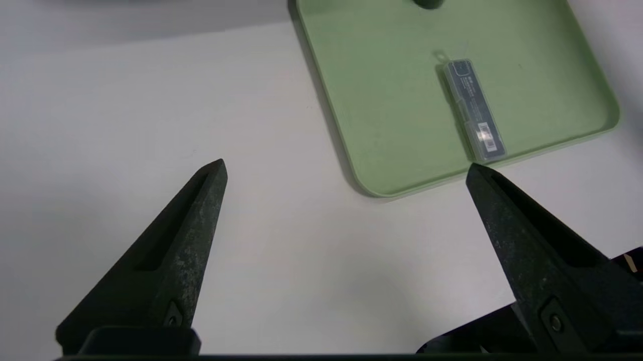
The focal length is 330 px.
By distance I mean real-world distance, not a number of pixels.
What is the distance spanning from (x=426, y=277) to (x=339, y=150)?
0.511ft

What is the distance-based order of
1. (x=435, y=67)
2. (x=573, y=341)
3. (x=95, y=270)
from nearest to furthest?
(x=573, y=341) → (x=95, y=270) → (x=435, y=67)

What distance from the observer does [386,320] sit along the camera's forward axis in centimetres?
30.6

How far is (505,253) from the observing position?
99mm

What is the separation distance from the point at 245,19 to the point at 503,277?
394 millimetres

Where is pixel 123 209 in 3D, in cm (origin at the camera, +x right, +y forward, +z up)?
(-17.5, 28.4, -2.4)

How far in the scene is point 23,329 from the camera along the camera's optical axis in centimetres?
25.0

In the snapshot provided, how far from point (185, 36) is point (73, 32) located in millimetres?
103

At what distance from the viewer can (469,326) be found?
32.2cm

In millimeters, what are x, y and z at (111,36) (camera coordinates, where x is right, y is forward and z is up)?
(-208, 319, 146)

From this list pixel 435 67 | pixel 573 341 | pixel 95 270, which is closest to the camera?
pixel 573 341

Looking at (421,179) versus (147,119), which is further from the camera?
(421,179)

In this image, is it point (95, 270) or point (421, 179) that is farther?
point (421, 179)

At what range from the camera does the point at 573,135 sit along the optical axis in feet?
1.33

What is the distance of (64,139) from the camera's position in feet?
0.94

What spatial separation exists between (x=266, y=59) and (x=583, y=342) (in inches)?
13.54

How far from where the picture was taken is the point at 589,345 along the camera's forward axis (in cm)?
6.7

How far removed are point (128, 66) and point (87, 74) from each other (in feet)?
0.12

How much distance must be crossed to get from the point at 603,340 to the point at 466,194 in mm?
311

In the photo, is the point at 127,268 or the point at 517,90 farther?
the point at 517,90

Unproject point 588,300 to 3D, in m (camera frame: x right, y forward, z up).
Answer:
(0.056, 0.067, -0.025)

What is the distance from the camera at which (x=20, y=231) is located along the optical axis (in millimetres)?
265

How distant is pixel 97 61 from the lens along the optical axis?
0.31 metres
